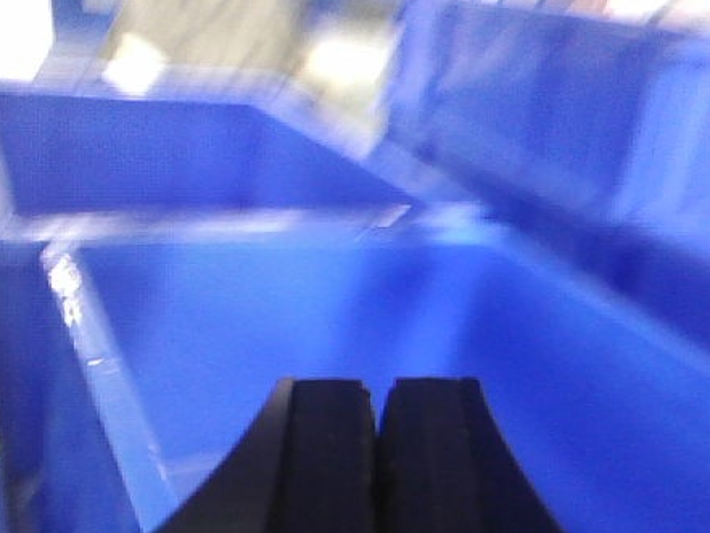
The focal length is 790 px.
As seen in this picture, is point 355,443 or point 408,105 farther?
point 408,105

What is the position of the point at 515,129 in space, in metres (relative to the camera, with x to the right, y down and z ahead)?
(0.161, -0.137, 0.783)

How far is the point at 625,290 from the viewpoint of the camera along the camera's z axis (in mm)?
658

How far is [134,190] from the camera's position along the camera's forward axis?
35.18 inches

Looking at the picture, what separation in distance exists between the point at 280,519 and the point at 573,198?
0.652 metres

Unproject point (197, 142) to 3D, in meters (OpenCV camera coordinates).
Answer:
(-0.182, -0.143, 0.910)

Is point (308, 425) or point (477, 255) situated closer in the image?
point (308, 425)

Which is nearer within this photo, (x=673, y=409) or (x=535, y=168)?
(x=673, y=409)

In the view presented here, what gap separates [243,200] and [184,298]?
489mm

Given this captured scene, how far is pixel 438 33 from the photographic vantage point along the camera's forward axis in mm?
895

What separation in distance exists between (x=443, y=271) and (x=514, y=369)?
8.1cm

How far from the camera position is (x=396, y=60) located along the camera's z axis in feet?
3.464

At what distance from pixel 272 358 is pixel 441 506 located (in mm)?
443

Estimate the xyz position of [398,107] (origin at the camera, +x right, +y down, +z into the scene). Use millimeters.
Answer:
(54, -197, 969)

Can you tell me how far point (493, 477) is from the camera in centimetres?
9.2

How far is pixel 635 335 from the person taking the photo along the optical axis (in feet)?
1.426

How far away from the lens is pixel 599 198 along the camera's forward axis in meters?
0.684

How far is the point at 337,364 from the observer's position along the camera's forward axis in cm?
55.0

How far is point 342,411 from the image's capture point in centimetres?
10.8

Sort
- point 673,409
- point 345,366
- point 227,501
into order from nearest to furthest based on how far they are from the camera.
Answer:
1. point 227,501
2. point 673,409
3. point 345,366

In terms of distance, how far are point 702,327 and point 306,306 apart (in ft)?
0.964

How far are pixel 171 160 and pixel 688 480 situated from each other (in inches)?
26.19

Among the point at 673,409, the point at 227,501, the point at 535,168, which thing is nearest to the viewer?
the point at 227,501
